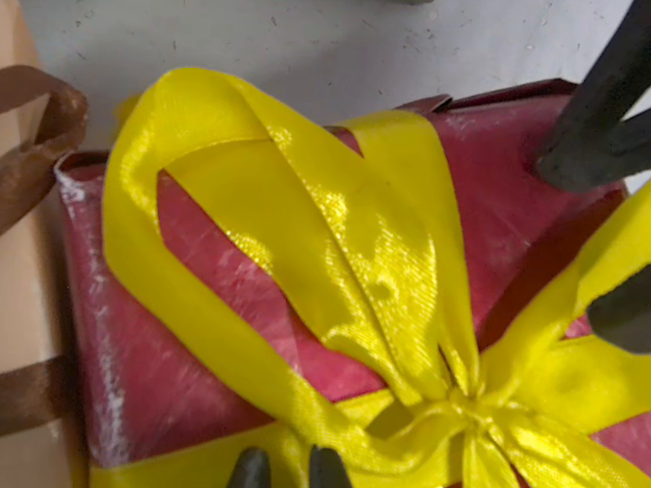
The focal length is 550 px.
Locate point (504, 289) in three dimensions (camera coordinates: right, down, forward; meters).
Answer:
(0.040, 0.009, 0.129)

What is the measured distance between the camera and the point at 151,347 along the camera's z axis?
0.10 metres

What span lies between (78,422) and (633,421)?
12.2 centimetres

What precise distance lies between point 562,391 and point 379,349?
1.78 inches

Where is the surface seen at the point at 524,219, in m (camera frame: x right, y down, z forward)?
(0.047, -0.006, 0.133)

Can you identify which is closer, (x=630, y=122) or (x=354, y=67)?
(x=630, y=122)

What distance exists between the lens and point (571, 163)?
0.13 meters

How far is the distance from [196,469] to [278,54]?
141mm

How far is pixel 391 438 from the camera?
114 millimetres

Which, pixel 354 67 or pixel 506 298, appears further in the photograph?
pixel 354 67

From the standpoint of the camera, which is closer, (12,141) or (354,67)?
(12,141)

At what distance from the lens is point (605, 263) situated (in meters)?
0.13

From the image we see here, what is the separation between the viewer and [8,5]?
116 mm

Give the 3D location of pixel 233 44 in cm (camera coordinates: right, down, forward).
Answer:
(-3.4, -7.0, 19.6)

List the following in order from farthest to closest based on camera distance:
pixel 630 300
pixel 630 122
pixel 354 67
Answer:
pixel 354 67
pixel 630 122
pixel 630 300

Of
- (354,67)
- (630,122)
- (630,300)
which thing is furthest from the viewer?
(354,67)

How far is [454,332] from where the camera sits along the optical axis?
0.393 ft

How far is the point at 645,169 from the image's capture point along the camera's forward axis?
0.419 feet

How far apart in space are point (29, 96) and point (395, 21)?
15.0 cm

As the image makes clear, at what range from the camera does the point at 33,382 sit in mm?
110

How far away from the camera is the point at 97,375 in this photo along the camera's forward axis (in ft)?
0.34

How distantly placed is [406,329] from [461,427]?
0.84 inches
